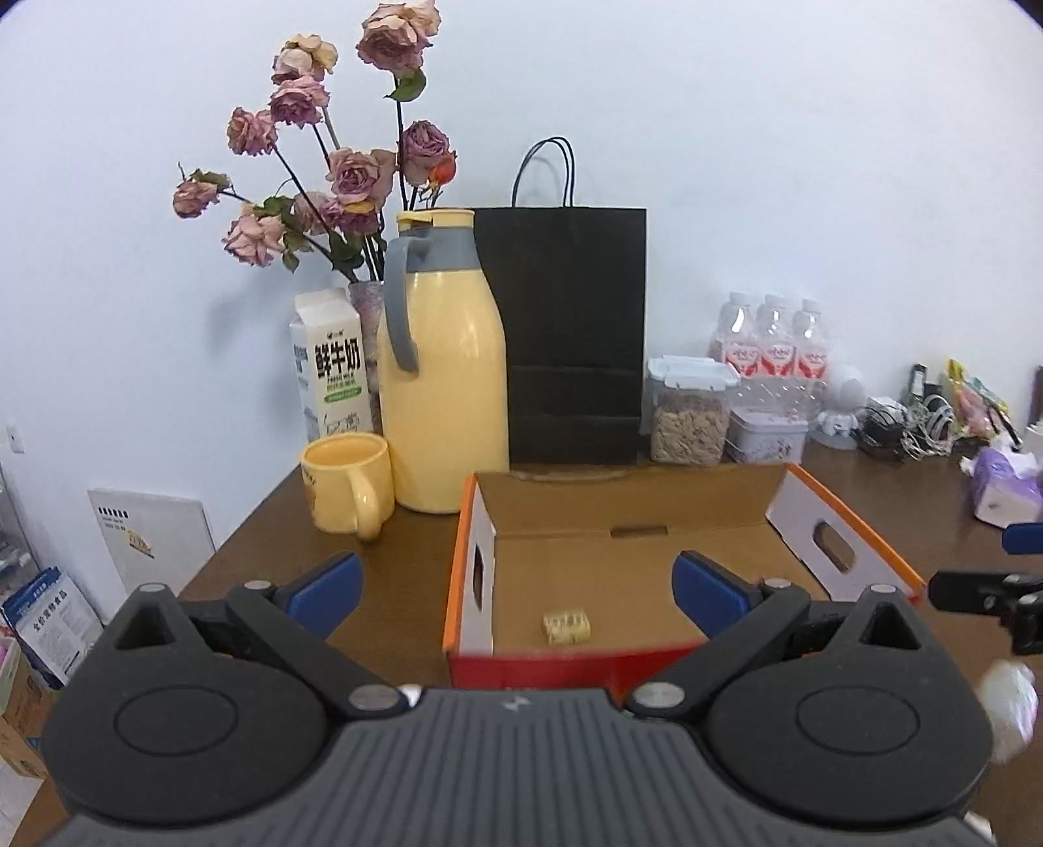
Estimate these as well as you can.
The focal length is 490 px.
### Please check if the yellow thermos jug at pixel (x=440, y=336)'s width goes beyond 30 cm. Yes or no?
No

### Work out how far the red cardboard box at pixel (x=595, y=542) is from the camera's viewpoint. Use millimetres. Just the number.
458

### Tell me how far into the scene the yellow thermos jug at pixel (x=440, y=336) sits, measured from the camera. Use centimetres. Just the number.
46

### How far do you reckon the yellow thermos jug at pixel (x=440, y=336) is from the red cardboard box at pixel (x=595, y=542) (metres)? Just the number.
0.25

